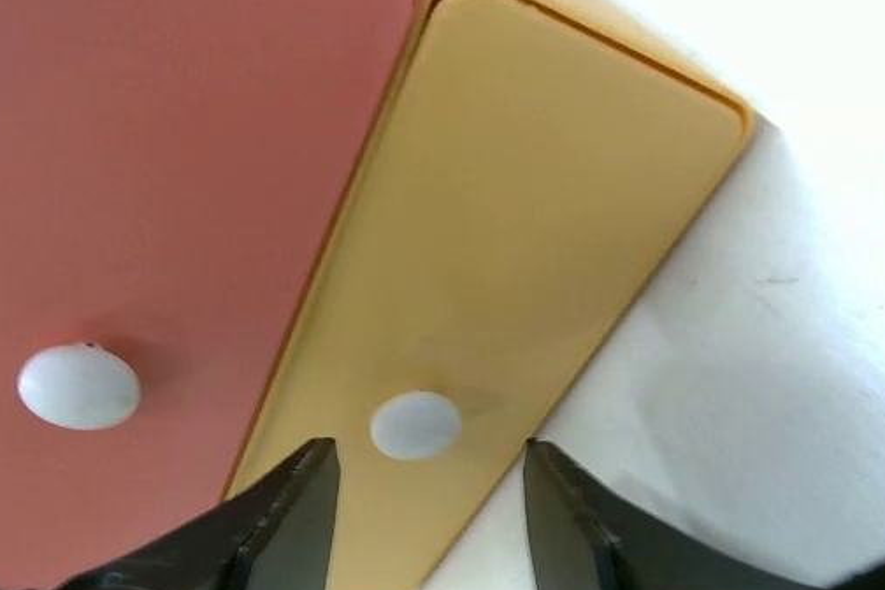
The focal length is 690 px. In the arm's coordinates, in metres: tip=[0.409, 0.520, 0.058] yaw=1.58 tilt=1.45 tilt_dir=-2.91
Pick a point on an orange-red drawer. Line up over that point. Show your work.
Orange-red drawer: pixel (123, 123)
Where the gripper would land: (583, 480)
Offset right in the image ≈ 0.035 m, after correcting for the viewing angle (in raw pixels, the point is left of the landing spot)
Offset up in the image ≈ 0.031 m
Image right, in the arm's axes = (cos(yaw), sin(yaw)) = (cos(1.58), sin(1.58)) = (-0.009, 1.000)
Image up, in the arm's axes = (-sin(yaw), cos(yaw)) = (-1.000, -0.009)
Move = offset right × image right + offset up × image up = 0.035 × (-0.009, 1.000) + 0.031 × (-1.000, -0.009) = (-0.031, 0.035) m
Target = tip + move = (0.409, 0.520) + (-0.031, 0.035) = (0.378, 0.555) m
Distance to move = √((-0.031)² + 0.035²) = 0.047 m
Lined up to begin with (within 0.02 m)? 0.047 ≥ 0.02, so no
